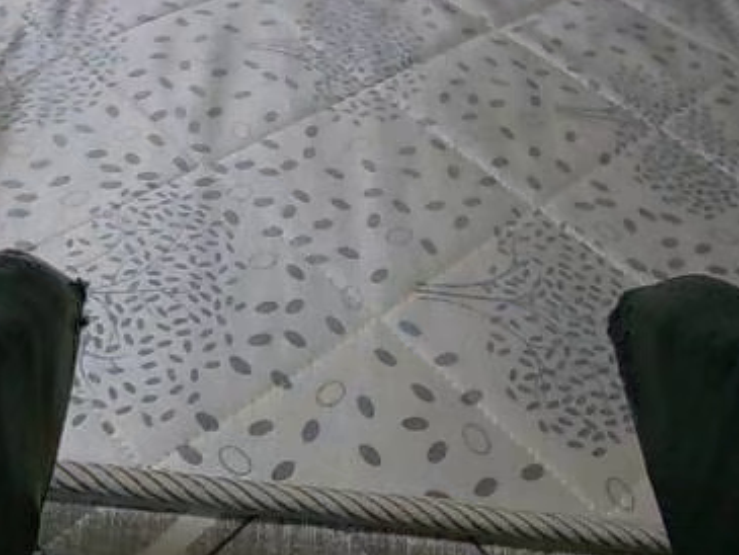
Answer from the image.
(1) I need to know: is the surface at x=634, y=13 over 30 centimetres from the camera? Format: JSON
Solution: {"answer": true}
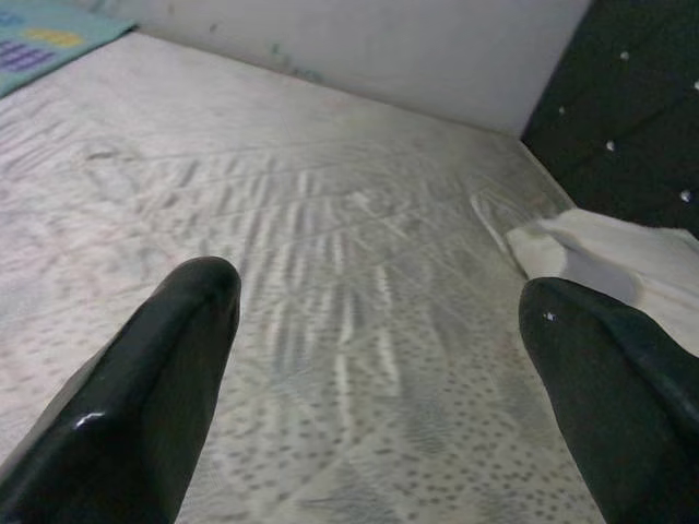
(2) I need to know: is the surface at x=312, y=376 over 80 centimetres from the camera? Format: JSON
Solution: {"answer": false}
